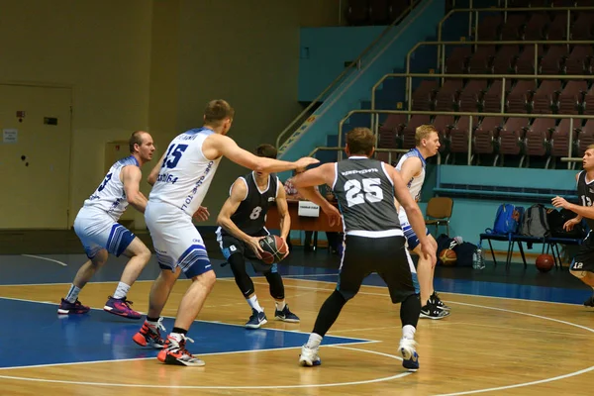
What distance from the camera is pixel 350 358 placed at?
795 cm

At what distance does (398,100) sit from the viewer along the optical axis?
71.8ft

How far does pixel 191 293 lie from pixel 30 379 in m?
1.29

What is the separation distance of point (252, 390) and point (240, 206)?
137 inches

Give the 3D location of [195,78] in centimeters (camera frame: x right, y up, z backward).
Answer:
(-212, 249, -2248)

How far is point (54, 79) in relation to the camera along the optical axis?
21.4 metres

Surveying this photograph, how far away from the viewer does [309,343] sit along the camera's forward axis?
7492 millimetres

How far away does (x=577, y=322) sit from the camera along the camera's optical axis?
1074cm

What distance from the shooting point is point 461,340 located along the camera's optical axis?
30.1 feet

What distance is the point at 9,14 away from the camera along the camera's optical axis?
67.7ft

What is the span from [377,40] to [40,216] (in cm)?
793

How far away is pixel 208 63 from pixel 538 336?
14.3 meters

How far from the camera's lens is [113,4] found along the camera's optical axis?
72.6 feet

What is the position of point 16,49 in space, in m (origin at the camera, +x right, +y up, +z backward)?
(-5.41, 2.87, -20.75)

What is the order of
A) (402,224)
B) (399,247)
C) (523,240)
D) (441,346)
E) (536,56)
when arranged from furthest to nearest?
(536,56) → (523,240) → (402,224) → (441,346) → (399,247)

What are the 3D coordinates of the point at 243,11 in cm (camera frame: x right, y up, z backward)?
(-117, 405, -2333)

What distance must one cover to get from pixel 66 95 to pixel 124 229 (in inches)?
482

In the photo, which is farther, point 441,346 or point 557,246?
point 557,246

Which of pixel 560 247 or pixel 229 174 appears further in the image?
pixel 229 174

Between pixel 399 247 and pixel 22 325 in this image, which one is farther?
pixel 22 325

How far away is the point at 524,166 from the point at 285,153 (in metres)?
4.59

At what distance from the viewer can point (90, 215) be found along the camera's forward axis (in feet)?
32.8

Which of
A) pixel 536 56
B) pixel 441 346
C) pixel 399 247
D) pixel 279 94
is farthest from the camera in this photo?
pixel 279 94
